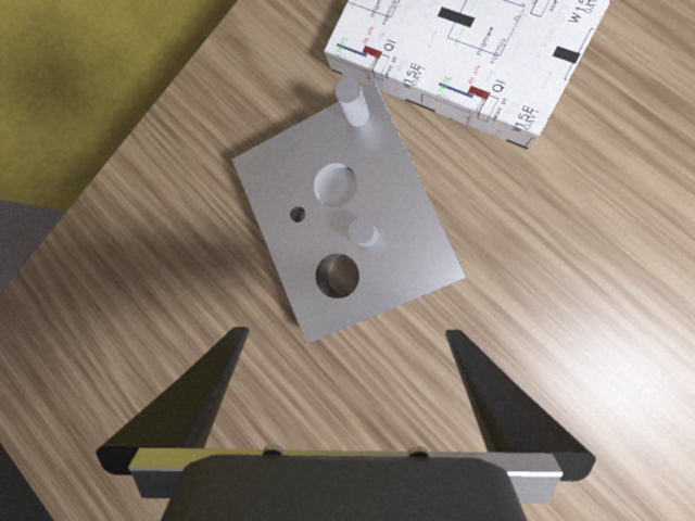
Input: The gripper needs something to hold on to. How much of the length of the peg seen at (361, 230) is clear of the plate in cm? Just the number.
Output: 2
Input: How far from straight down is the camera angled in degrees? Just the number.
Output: 12
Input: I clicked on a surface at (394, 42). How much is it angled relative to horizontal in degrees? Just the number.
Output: 0
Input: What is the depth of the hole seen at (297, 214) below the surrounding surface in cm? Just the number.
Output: 2
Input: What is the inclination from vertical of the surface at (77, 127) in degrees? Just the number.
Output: 0
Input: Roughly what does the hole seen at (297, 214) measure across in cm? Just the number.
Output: 1
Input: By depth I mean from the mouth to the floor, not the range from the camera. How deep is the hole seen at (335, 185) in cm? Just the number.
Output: 1
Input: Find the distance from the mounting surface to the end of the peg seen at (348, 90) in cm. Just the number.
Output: 3
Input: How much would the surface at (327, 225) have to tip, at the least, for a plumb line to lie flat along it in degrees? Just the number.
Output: 90
